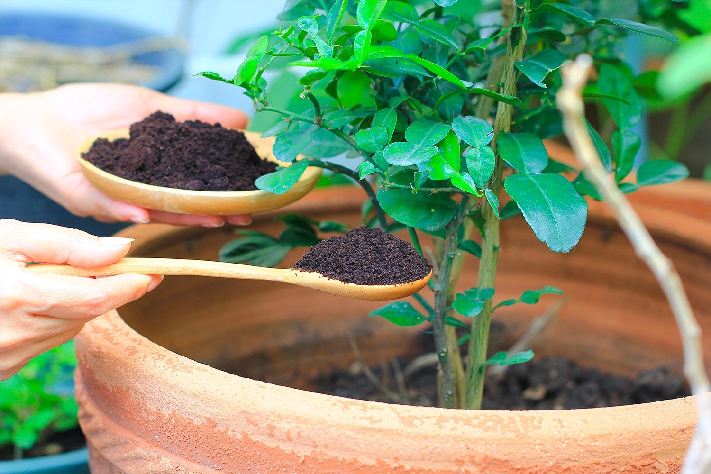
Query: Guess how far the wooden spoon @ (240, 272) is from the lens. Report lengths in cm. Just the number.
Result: 51.7
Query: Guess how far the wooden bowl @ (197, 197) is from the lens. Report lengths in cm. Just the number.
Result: 57.1
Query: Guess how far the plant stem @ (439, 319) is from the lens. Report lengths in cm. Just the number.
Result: 52.8
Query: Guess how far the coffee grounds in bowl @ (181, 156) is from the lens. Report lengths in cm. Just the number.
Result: 59.5
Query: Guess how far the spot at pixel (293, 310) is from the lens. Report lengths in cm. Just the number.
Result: 73.5
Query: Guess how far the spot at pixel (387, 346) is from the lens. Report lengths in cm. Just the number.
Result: 75.6
